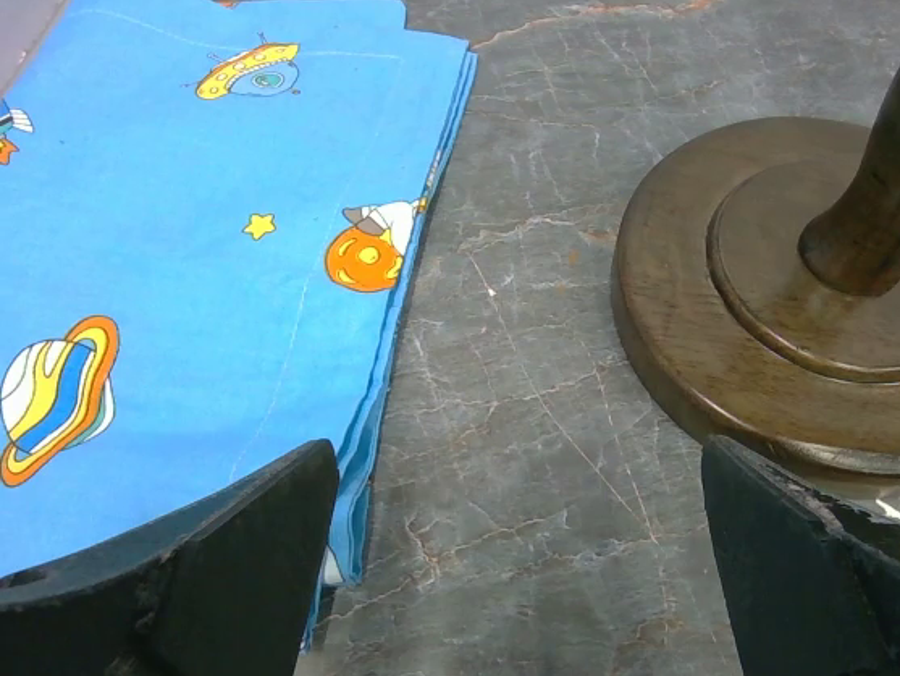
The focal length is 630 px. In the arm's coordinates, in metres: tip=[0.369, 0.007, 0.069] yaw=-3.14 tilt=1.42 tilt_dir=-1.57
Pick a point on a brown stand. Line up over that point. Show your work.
Brown stand: at (824, 293)
Where the gripper would land: (518, 522)
Error right in the image: about 0.101 m
Error up in the image: about 0.067 m
Image right, in the arm's axes = (cos(yaw), sin(yaw)) = (cos(-3.14), sin(-3.14)) = (-1.000, -0.002)
Image up, in the arm's axes = (-sin(yaw), cos(yaw)) = (0.002, -1.000)
Move = error right * image right + error up * image up = 0.101 * (-1.000, -0.002) + 0.067 * (0.002, -1.000) = (-0.101, -0.067) m
Goal = tip + move = (0.369, 0.007) + (-0.101, -0.067) = (0.268, -0.060) m
Distance to move = sqrt((-0.101)^2 + (-0.067)^2) = 0.121 m
Lined up before moving (within 0.02 m)? 0.121 >= 0.02, so no
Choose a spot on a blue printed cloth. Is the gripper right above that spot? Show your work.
Blue printed cloth: at (180, 259)
Where the gripper would land: (518, 522)
Error right in the image: about -0.122 m
Error up in the image: about 0.091 m
Image right, in the arm's axes = (cos(yaw), sin(yaw)) = (cos(-3.14), sin(-3.14)) = (-1.000, -0.002)
Image up, in the arm's axes = (-sin(yaw), cos(yaw)) = (0.002, -1.000)
Move = error right * image right + error up * image up = -0.122 * (-1.000, -0.002) + 0.091 * (0.002, -1.000) = (0.122, -0.091) m
Goal = tip + move = (0.369, 0.007) + (0.122, -0.091) = (0.491, -0.084) m
Distance to move = sqrt(0.122^2 + (-0.091)^2) = 0.152 m
Lined up (within 0.02 m)? 0.152 >= 0.02, so no
